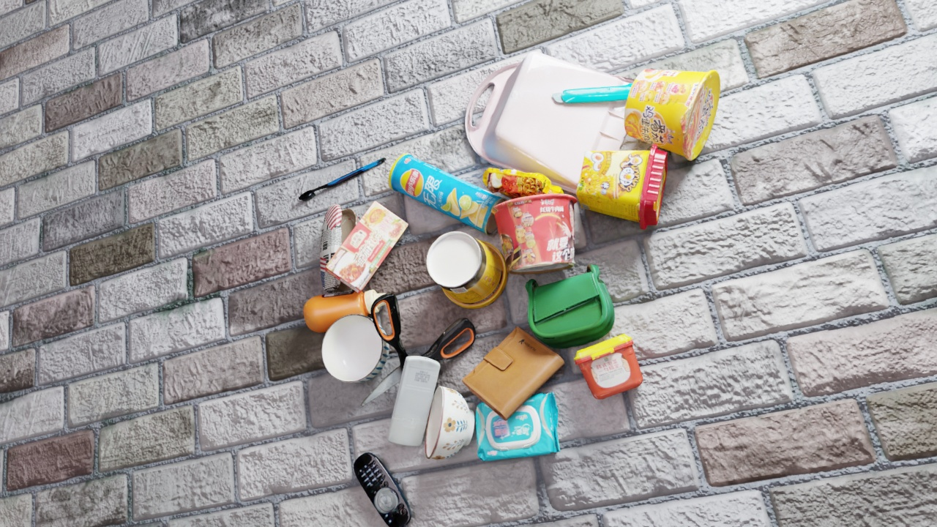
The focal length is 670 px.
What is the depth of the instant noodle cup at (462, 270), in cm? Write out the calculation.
Edge pixels: (426, 269), (507, 269)
Actual span parallel to the image plane ≈ 13.3 cm
Span in the image = 507 - 426 = 81 px
Depth = focal length * actual span / span in the image = 670 * 13.3 / 81 = 110.0 cm
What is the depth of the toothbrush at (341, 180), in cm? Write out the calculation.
Edge pixels: (300, 199), (384, 157)
Actual span parallel to the image plane ≈ 18.0 cm
Span in the image = sqrt((384 - 300)^2 + (199 - 157)^2) = 94 px
Depth = focal length * actual span / span in the image = 670 * 18.0 / 94 = 128.3 cm
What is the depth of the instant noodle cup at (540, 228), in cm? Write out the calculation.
Edge pixels: (497, 231), (574, 231)
Actual span parallel to the image plane ≈ 12.3 cm
Span in the image = 574 - 497 = 77 px
Depth = focal length * actual span / span in the image = 670 * 12.3 / 77 = 107.0 cm
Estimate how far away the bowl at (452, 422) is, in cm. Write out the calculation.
Edge pixels: (452, 388), (439, 459)
Actual span parallel to the image plane ≈ 11.3 cm
Span in the image = sqrt((452 - 439)^2 + (459 - 388)^2) = 72 px
Depth = focal length * actual span / span in the image = 670 * 11.3 / 72 = 105.2 cm
